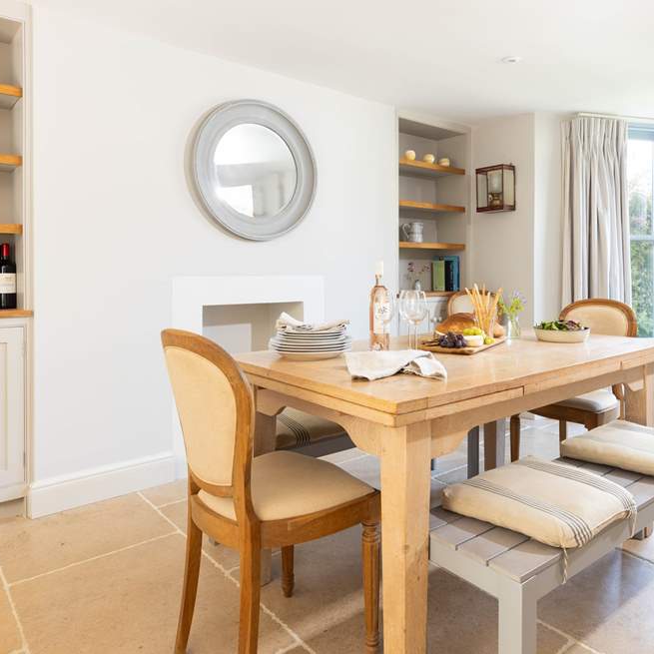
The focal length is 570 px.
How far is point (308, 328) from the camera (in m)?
1.91
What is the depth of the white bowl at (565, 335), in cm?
237.9
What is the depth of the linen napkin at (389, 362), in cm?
160.7
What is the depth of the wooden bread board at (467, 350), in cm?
205.9
